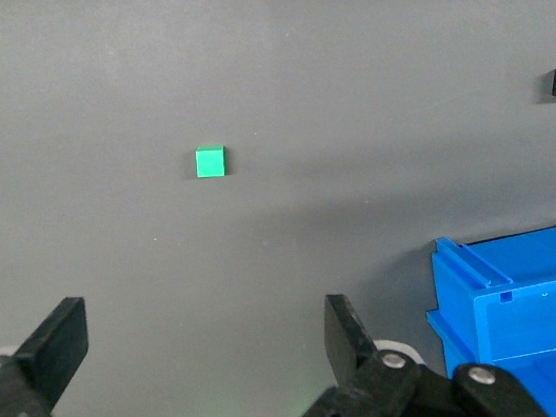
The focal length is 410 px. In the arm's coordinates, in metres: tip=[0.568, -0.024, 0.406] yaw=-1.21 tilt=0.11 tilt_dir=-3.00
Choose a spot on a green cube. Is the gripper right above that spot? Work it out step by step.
Green cube: pixel (210, 156)
Going straight down, the gripper lands at: (232, 157)
Offset right in the picture: about -0.029 m
Offset up in the picture: about 0.006 m
Picture right, in the arm's axes = (cos(yaw), sin(yaw)) = (cos(-1.21), sin(-1.21)) = (0.353, -0.936)
Picture up, in the arm's axes = (-sin(yaw), cos(yaw)) = (0.936, 0.353)
Move = offset right * picture right + offset up * picture up = -0.029 * (0.353, -0.936) + 0.006 * (0.936, 0.353) = (-0.005, 0.029) m
New position = tip + move = (0.568, -0.024) + (-0.005, 0.029) = (0.563, 0.005) m
Length of the move = sqrt((-0.005)^2 + 0.029^2) = 0.029 m
Lined up (within 0.02 m)? 0.029 >= 0.02, so no
